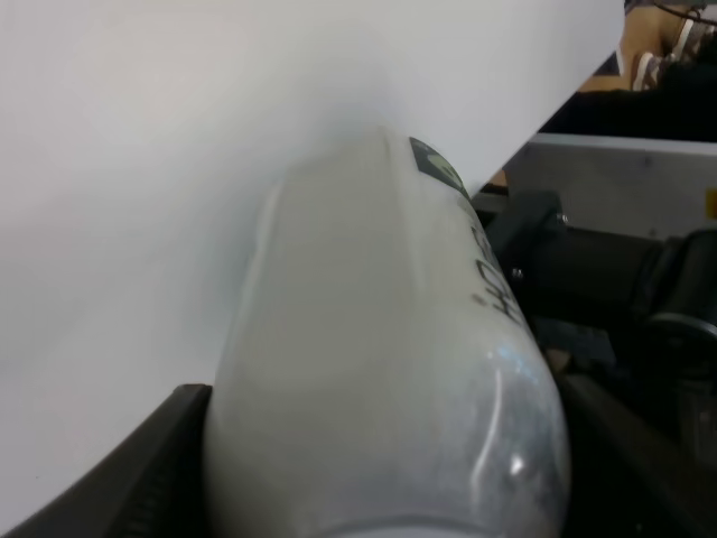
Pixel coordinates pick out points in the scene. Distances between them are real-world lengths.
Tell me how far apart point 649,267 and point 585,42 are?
0.292 metres

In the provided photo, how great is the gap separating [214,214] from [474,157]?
250 mm

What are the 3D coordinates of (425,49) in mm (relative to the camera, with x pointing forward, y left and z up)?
(473, -44, 152)

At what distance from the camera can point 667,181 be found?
0.799m

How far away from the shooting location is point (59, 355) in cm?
32.1

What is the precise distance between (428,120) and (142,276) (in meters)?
0.242

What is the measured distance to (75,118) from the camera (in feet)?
0.997

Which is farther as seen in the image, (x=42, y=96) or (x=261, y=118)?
(x=261, y=118)

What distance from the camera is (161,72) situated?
33.0cm

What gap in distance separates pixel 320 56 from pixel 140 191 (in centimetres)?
13.9

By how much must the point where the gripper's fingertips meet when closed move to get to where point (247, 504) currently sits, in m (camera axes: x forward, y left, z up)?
(-0.038, 0.017, 0.000)

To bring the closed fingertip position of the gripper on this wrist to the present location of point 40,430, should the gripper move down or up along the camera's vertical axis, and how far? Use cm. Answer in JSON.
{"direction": "down", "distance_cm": 4.7}

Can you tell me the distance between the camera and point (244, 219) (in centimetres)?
38.4

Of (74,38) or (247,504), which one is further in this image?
(74,38)

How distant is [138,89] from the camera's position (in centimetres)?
32.3

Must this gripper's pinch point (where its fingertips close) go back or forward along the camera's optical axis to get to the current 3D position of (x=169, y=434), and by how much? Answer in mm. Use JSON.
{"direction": "back", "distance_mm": 29}

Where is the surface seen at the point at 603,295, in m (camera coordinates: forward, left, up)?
(0.461, -0.162, -0.017)

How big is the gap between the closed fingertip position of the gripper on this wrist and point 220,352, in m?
0.283

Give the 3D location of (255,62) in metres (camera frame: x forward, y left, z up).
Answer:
(0.369, 0.057, 0.112)

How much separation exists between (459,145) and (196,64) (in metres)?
0.241

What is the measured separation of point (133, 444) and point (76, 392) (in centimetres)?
26.8

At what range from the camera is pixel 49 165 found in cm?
30.0

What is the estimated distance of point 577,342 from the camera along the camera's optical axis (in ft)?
1.652

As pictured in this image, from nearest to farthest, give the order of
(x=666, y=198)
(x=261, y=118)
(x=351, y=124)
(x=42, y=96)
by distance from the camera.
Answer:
1. (x=42, y=96)
2. (x=261, y=118)
3. (x=351, y=124)
4. (x=666, y=198)

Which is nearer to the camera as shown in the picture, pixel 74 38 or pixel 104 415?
pixel 74 38

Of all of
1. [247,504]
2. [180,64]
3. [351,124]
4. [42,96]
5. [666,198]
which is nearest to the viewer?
[247,504]

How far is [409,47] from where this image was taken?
0.460 metres
